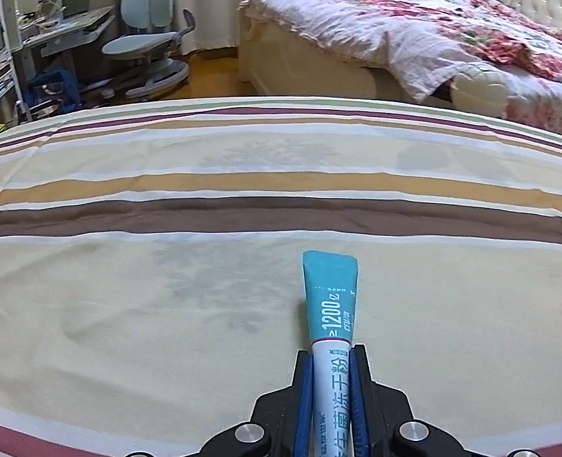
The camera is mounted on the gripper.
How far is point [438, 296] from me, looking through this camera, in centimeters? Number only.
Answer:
15.9
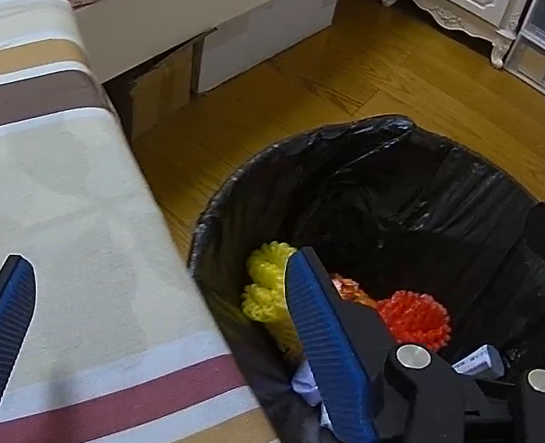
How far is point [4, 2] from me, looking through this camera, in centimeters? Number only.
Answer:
23.4
